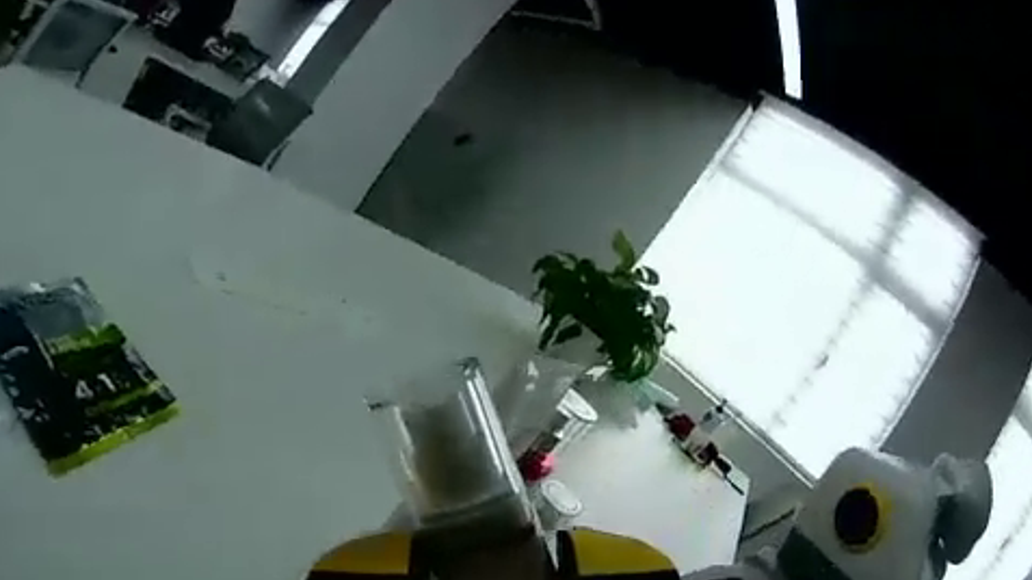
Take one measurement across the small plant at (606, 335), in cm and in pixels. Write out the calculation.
True size ≈ 31.4 cm
Edges: (581, 258), (621, 379)
Size in the image = √((621 − 581)² + (379 − 258)²) = 127 px
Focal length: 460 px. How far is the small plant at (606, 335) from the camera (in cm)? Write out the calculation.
Depth = focal length × true size / size in the image = 460 × 31.4 / 127 = 113.7 cm
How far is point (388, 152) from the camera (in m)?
2.892
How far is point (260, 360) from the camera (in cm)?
36.9
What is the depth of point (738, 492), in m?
1.240
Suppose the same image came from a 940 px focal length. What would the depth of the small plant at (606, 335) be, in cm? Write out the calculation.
Depth = focal length × true size / size in the image = 940 × 31.4 / 127 = 232.4 cm
